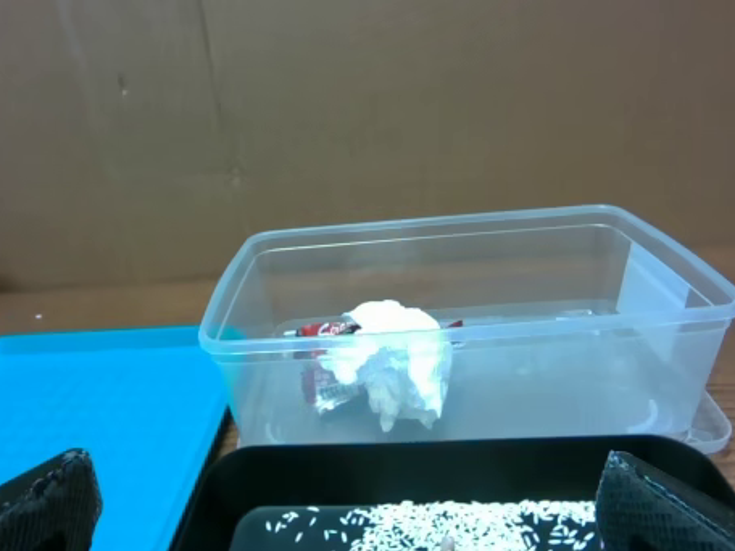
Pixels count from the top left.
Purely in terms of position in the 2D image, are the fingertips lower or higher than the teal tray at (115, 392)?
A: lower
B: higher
A
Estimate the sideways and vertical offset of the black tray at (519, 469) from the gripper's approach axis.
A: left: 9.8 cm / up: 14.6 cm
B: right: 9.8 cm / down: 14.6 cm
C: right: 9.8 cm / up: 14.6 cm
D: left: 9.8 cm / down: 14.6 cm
B
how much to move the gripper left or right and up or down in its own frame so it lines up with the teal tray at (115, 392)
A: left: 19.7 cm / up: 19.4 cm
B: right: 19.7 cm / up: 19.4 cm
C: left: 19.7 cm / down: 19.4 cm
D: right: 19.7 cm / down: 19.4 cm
C
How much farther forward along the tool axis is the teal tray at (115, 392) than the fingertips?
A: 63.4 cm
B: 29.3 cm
B
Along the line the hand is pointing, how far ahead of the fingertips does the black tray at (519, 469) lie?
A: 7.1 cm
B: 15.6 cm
B
